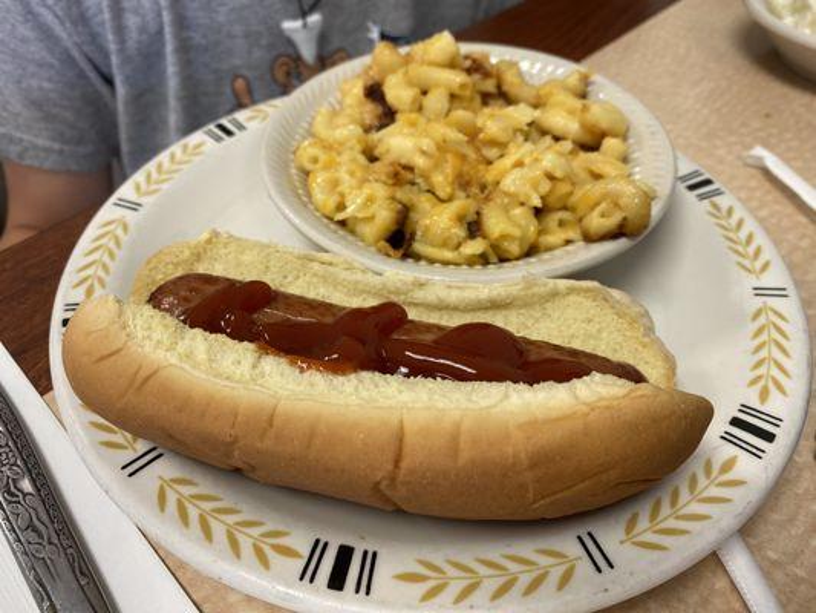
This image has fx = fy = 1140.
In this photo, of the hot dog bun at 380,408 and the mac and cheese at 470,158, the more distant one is the mac and cheese.
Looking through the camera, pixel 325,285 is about 12 inches away.
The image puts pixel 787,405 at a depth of 11 inches.
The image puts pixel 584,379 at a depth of 10 inches.
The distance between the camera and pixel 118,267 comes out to 12 inches.
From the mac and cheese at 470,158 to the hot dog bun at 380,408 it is 5 inches.
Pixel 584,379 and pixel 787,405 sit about 2 inches from each other.
